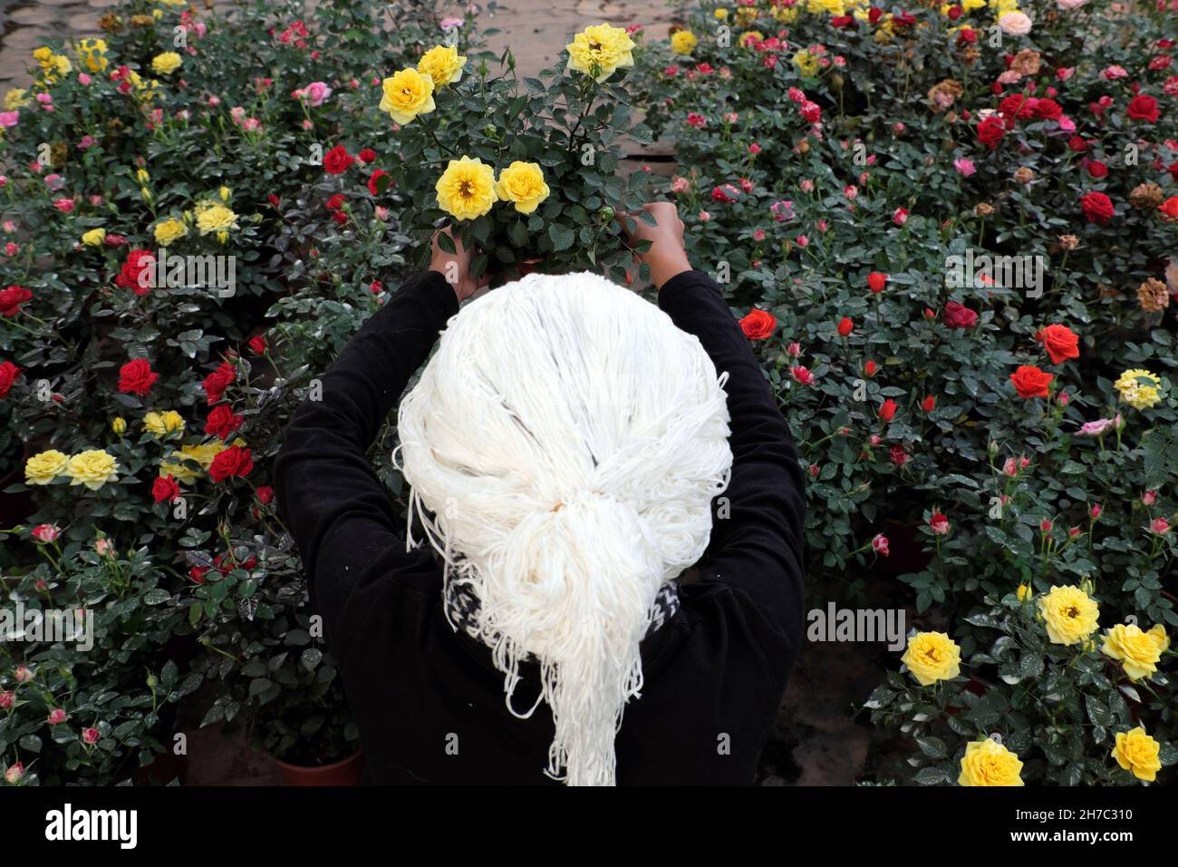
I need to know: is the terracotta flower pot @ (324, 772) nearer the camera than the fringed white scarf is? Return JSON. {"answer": false}
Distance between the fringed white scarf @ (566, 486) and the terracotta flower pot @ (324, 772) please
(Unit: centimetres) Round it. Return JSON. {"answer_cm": 99}
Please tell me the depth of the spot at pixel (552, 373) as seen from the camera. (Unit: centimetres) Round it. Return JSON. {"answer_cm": 113}
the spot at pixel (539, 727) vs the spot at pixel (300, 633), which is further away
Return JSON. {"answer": "spot at pixel (300, 633)"}
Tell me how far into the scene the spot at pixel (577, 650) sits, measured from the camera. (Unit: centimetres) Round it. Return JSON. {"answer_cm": 109}
